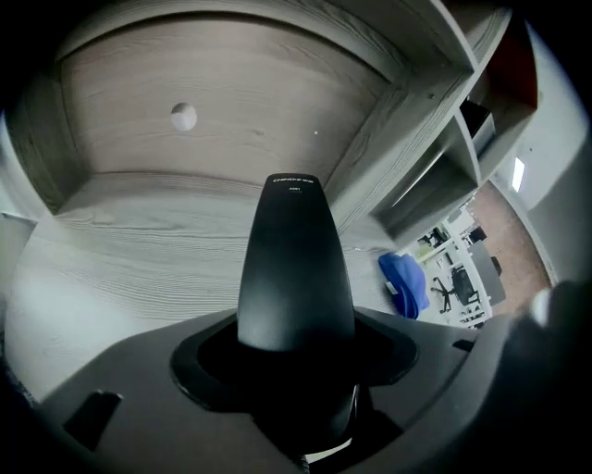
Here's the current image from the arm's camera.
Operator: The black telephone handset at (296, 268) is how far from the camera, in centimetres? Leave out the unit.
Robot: 8.2
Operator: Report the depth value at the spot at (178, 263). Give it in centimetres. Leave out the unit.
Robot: 13.7
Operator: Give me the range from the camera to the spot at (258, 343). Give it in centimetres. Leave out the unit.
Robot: 6.2
